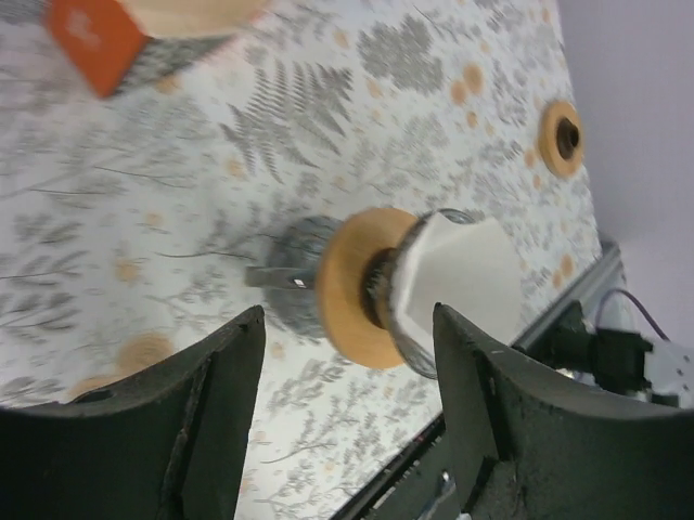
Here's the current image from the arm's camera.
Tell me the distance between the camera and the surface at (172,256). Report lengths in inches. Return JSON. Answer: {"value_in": 13}
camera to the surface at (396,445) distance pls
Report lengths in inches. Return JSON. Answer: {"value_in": 19}
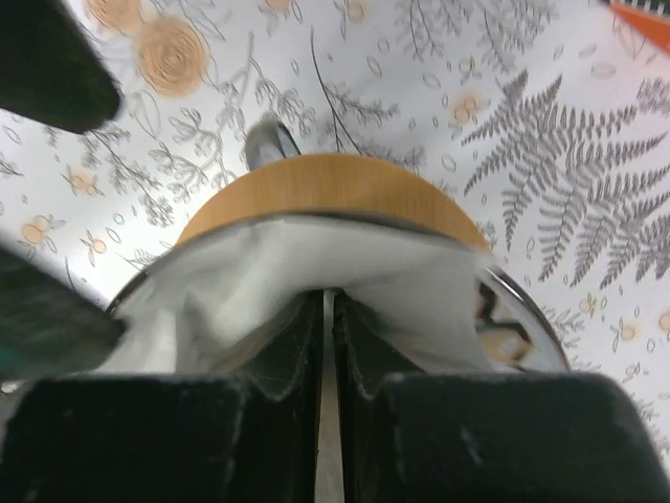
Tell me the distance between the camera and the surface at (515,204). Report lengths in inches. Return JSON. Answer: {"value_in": 9}
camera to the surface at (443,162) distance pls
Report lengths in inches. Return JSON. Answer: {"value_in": 9}
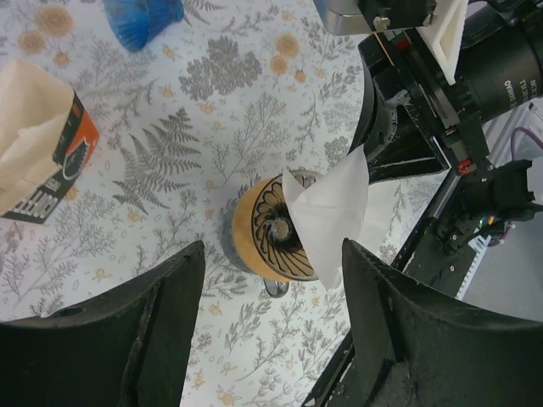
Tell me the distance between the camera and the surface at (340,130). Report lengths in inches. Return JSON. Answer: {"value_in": 22}
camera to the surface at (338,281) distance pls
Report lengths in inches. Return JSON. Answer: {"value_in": 10}
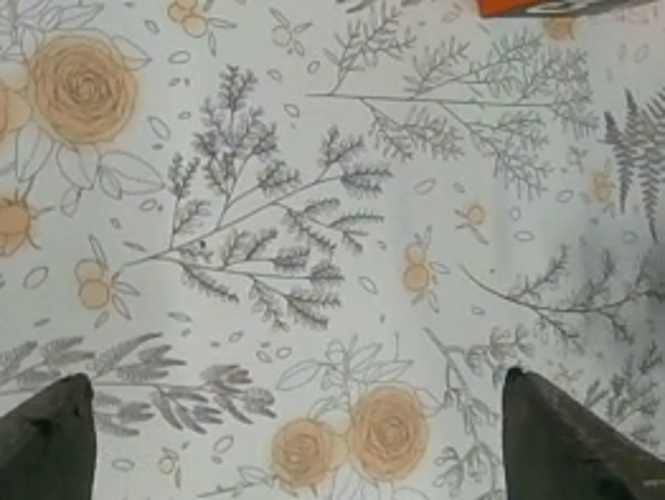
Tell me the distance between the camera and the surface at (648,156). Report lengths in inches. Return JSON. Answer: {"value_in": 20}
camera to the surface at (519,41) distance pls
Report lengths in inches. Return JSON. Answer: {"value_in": 18}
